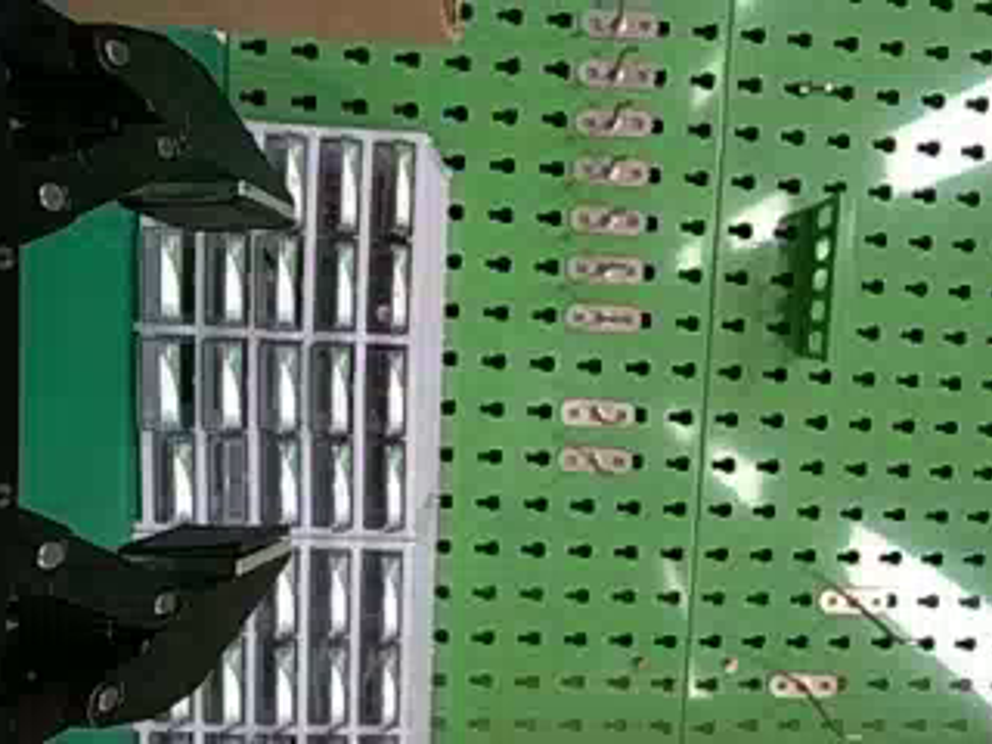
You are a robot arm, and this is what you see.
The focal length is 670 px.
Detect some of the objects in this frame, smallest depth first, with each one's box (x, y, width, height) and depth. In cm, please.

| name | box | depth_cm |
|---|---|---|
| metal hook plate | [567, 257, 81, 28] | 82.9 |
| metal hook plate | [561, 400, 75, 28] | 83.9 |
| metal hook plate | [561, 446, 75, 28] | 84.4 |

